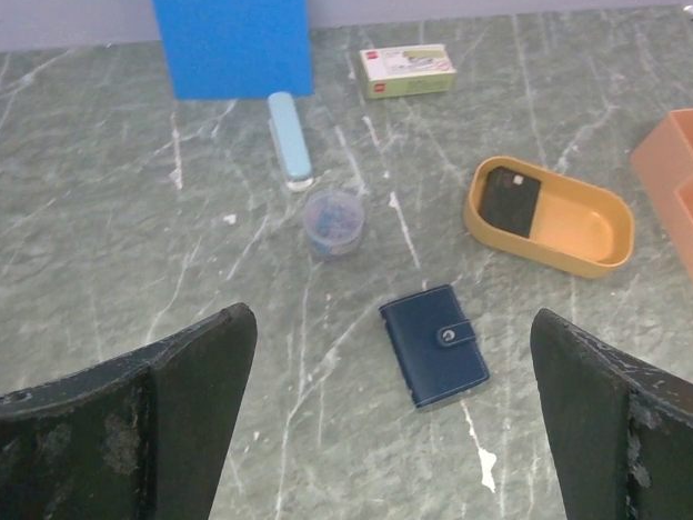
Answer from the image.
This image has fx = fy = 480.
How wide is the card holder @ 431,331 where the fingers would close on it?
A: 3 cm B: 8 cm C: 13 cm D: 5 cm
B: 8 cm
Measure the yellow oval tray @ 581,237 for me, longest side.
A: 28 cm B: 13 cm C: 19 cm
C: 19 cm
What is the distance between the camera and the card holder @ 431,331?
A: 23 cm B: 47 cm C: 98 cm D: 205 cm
B: 47 cm
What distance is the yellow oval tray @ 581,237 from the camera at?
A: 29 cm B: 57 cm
B: 57 cm
